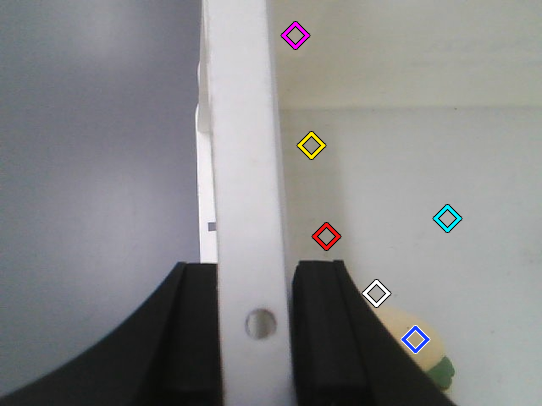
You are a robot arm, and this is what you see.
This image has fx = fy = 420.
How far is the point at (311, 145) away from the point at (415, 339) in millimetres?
approx 254 mm

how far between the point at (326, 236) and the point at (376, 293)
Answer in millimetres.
It comes to 71 mm.

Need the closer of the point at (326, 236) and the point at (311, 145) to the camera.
The point at (326, 236), I think.

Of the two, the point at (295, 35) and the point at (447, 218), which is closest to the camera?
The point at (295, 35) is nearer the lens.

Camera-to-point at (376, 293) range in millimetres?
Around 390 mm.

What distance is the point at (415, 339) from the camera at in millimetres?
341 mm or so.

